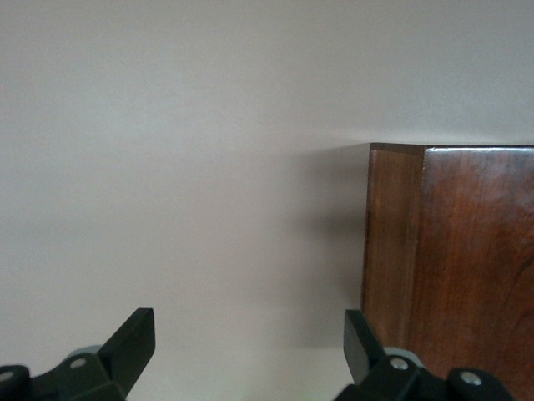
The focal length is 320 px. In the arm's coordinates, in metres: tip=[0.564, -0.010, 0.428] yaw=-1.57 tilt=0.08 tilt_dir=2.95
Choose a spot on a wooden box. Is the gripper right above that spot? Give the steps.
Wooden box: pixel (447, 294)
Spot straight below the gripper: (267, 199)
Gap right in the picture ≈ 0.226 m
Gap up in the picture ≈ -0.090 m
Picture right, in the arm's axes = (cos(yaw), sin(yaw)) = (cos(-1.57), sin(-1.57)) = (0.001, -1.000)
Picture up, in the arm's axes = (-sin(yaw), cos(yaw)) = (1.000, 0.001)
Move = gap right * picture right + gap up * picture up = 0.226 * (0.001, -1.000) + (-0.090) * (1.000, 0.001) = (-0.090, -0.226) m
New position = tip + move = (0.564, -0.010) + (-0.090, -0.226) = (0.474, -0.236) m
Length of the move = sqrt((-0.090)^2 + (-0.226)^2) = 0.243 m
Lined up (within 0.02 m)? 0.243 >= 0.02, so no
